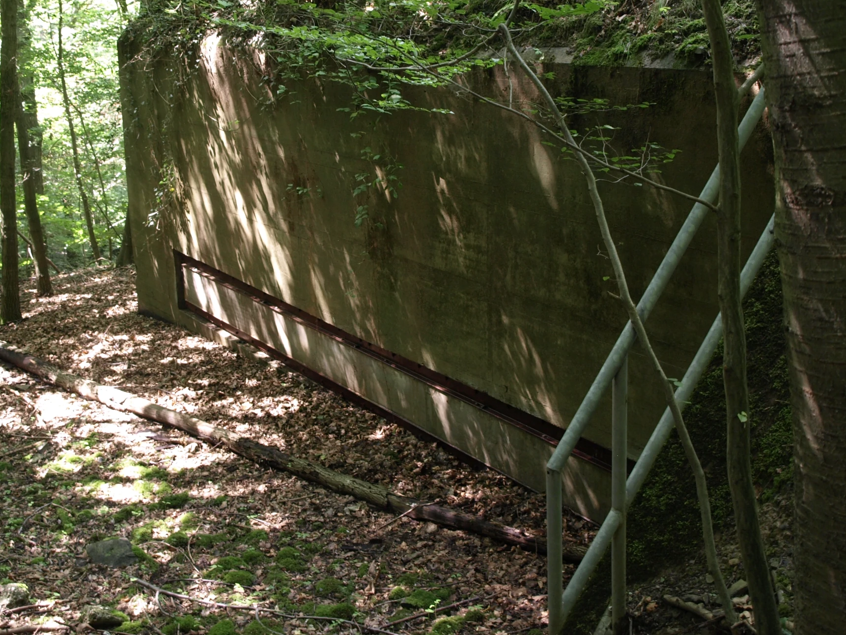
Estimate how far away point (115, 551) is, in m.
5.027
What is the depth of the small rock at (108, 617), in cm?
392.6
